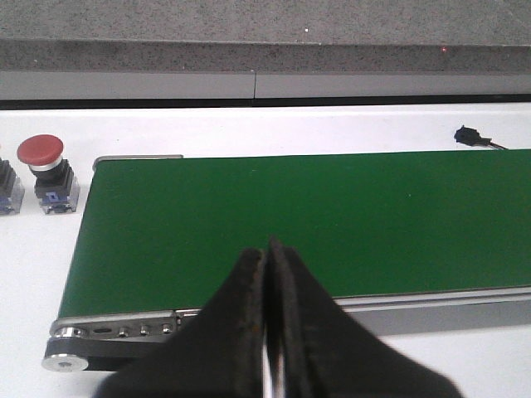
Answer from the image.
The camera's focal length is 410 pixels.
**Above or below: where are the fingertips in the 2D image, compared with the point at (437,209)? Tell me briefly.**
The fingertips appear below the point at (437,209) in the 2D image.

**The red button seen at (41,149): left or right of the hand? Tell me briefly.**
left

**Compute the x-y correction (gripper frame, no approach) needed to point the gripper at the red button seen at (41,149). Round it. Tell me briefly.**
Go 0.20m to the left and 0.03m down.

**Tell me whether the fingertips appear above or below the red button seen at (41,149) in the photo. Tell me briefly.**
In the photo, the fingertips are below the red button seen at (41,149).

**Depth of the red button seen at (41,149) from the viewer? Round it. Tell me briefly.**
Depth: 0.37m.

